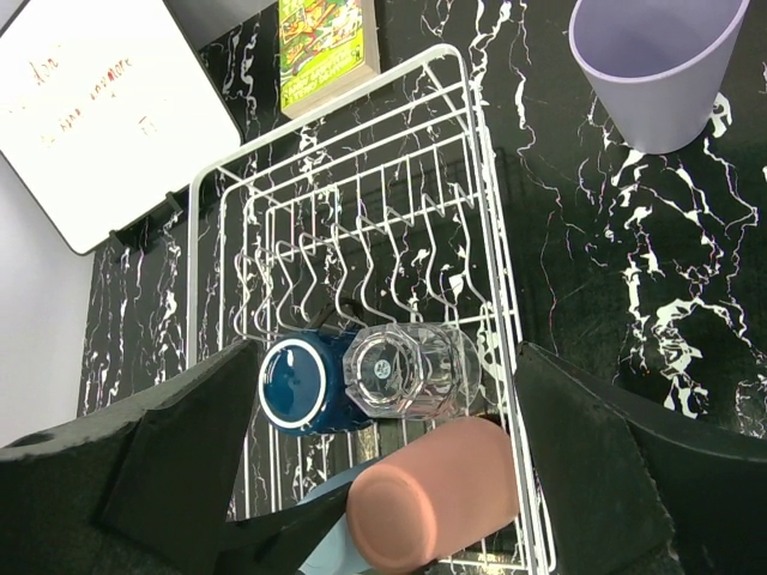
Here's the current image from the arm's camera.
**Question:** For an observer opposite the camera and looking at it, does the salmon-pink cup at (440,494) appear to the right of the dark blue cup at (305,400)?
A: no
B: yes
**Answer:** A

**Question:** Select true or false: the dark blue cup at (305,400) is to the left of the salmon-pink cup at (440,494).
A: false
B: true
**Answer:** B

